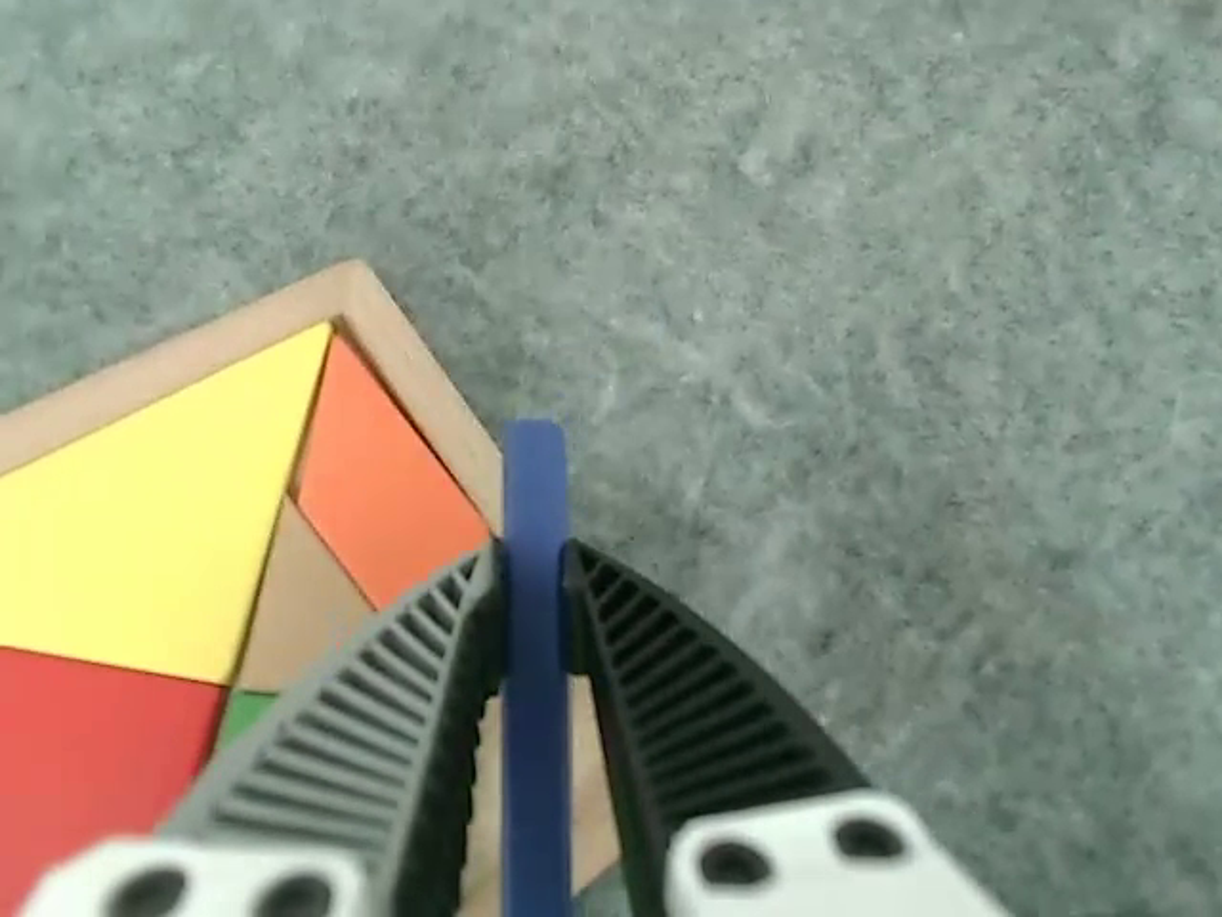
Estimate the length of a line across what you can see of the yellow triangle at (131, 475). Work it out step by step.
Physical span ≈ 3.9 cm
Edge pixels: (51, 453), (275, 517)
Apparent span = √((275 - 51)² + (517 - 453)²) = 233 px
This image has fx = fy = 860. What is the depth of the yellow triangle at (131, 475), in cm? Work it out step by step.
Distance = focal length · physical span / apparent span = 860 · 3.9 / 233 = 14.4 cm
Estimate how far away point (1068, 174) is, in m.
0.242
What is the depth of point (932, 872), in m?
0.071
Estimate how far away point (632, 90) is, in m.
0.217
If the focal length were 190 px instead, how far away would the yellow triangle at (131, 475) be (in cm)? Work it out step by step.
Distance = focal length · physical span / apparent span = 190 · 3.9 / 233 = 3.2 cm
